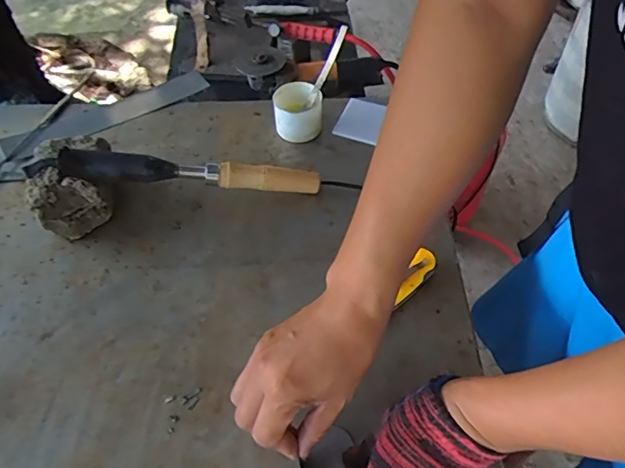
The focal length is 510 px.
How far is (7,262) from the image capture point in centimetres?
58.5

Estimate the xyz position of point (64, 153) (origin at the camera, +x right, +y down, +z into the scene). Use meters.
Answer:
(-0.267, -0.087, 0.552)

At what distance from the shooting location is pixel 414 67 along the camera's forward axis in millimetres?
372

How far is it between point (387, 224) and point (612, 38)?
179mm

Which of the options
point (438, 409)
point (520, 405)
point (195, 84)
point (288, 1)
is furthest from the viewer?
point (288, 1)

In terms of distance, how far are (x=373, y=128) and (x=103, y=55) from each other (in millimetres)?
1585

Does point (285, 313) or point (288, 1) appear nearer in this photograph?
point (285, 313)

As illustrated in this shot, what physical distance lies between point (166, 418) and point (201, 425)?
0.113 feet

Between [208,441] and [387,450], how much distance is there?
17.2 centimetres

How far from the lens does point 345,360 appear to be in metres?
0.371

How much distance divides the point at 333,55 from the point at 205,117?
202 mm

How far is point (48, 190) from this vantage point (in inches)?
22.17

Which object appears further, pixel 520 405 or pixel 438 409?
pixel 438 409

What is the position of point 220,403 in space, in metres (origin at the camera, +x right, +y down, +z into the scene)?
(-0.087, 0.160, 0.484)

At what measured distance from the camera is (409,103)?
378mm

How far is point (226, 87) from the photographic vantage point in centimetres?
102.3

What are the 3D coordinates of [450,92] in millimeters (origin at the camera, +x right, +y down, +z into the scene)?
(98, -101, 366)

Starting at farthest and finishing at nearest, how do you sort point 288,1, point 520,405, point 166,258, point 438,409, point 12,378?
point 288,1 → point 166,258 → point 12,378 → point 438,409 → point 520,405

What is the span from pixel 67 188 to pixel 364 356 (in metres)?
0.394

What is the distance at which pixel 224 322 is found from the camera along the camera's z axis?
0.534 meters

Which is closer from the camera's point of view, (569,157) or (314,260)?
(314,260)

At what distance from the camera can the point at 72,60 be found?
182.7 cm

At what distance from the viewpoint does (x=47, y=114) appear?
28.70 inches
